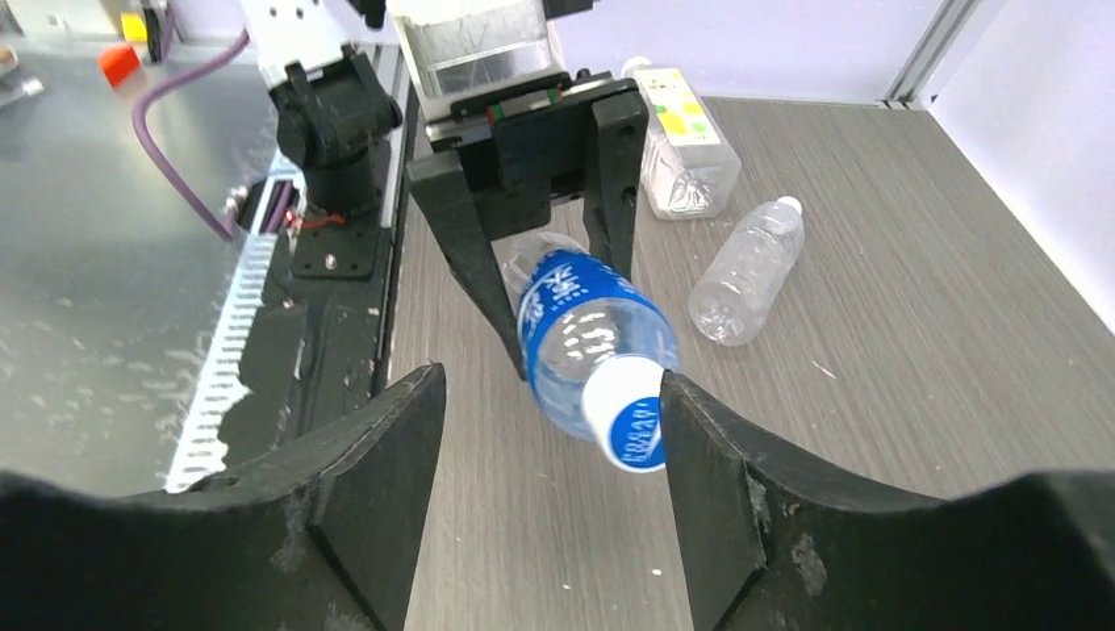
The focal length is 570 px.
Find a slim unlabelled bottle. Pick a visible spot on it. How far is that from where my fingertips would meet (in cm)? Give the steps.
Where the fingertips would meet: at (548, 381), depth ≈ 14.9 cm
Slim unlabelled bottle: at (748, 270), depth ≈ 46.9 cm
Ahead = object depth - fingertip depth = 46.9 - 14.9 = 32.0 cm
Right of the fingertips ≈ 15.8 cm
Down from the fingertips ≈ -5.6 cm
Straight-line distance = √(ahead² + right² + down²) = √(32.0² + 15.8² + (-5.6)²) = 36.1 cm
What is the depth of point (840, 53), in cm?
79.4
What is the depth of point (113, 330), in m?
0.446
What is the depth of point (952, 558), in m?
0.042
